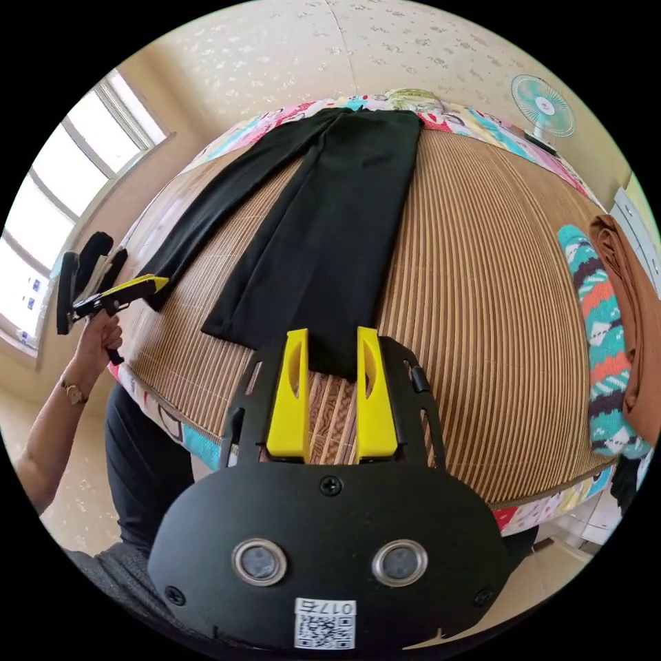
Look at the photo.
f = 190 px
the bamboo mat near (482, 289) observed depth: 5.3 inches
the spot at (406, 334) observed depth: 5.4 inches
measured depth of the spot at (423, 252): 6.2 inches
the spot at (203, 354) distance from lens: 6.7 inches
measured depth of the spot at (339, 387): 5.4 inches
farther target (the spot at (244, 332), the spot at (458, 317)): the spot at (244, 332)
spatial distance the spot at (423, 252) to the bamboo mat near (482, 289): 2.5 inches
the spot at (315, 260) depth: 6.9 inches
